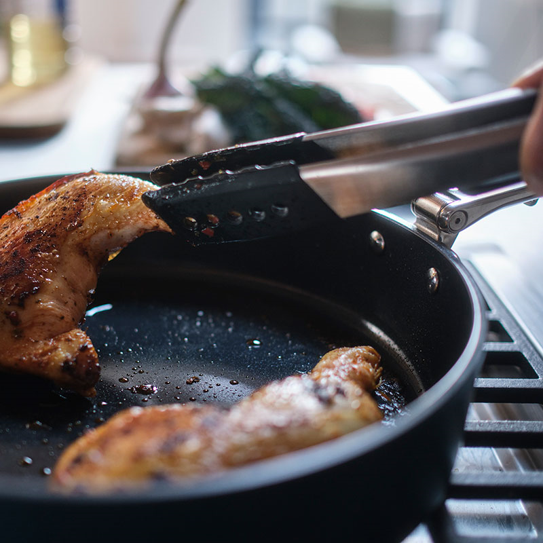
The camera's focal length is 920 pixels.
- Does the stainless steel tongs fit in 7 centimetres of space side to side?
- Yes
- will need to grip the black silicone tong tip at <239, 204>, how wide is it
- 3.3 centimetres
- camera to the black silicone tong tip at <239, 204> distance pls
- 43.8 centimetres
